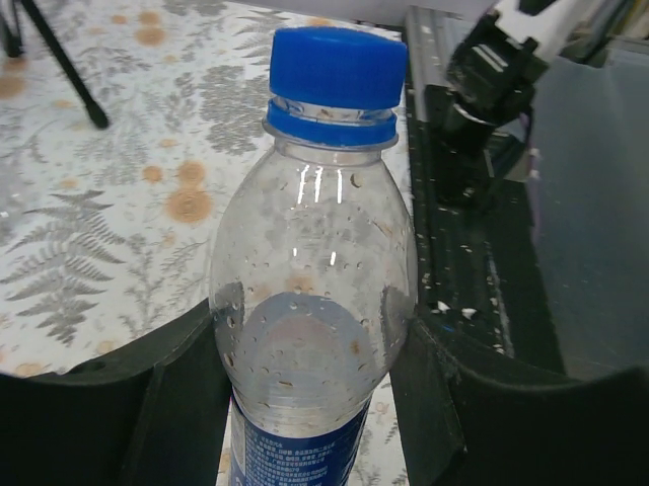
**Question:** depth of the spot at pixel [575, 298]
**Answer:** I'd say 41.5 cm.

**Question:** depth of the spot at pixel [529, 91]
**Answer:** I'd say 38.4 cm.

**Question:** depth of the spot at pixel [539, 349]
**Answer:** I'd say 37.9 cm.

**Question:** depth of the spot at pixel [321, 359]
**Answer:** I'd say 9.9 cm.

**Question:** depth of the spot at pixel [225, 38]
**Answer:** I'd say 54.0 cm.

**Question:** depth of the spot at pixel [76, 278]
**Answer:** I'd say 34.7 cm.

